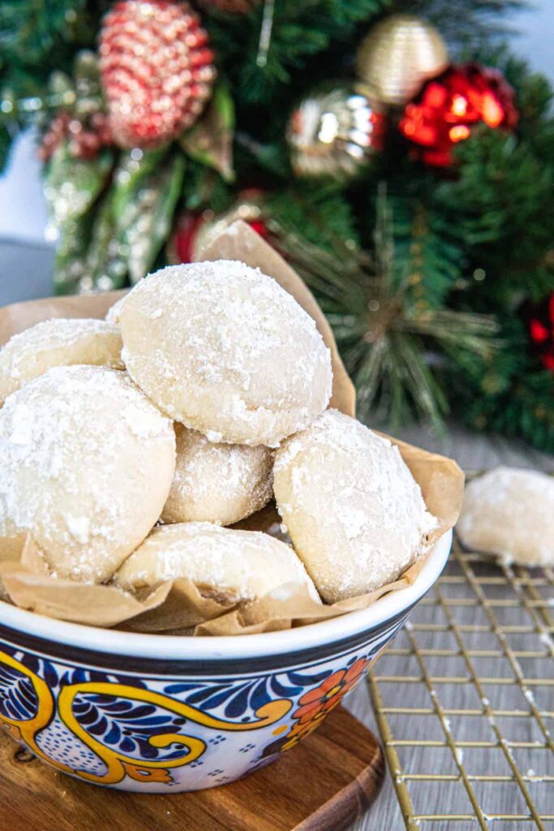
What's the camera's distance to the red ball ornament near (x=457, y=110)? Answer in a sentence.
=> That's 645 mm.
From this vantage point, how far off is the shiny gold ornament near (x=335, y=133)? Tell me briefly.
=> Depth: 659 mm.
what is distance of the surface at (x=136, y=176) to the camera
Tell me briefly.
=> Approximately 701 mm.
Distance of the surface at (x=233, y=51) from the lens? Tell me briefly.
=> Depth: 680 mm.
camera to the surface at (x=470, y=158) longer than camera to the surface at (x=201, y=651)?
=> Yes
